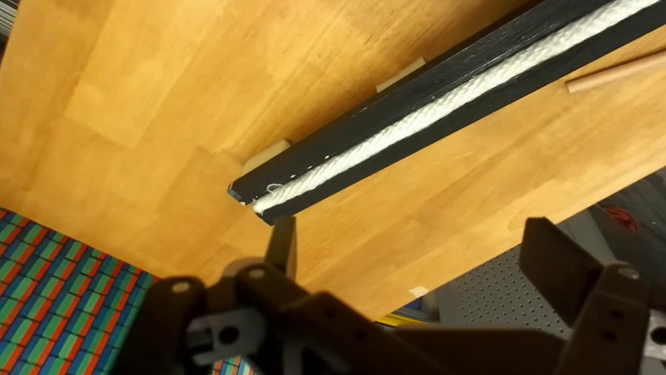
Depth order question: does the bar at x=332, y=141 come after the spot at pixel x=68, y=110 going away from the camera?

No

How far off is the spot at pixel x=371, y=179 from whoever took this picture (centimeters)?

49.9

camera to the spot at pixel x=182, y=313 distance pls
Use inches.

3.8

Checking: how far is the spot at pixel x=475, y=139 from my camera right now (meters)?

0.453

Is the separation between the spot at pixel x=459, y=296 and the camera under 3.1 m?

Yes

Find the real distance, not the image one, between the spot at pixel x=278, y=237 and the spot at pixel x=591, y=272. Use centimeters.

9.5

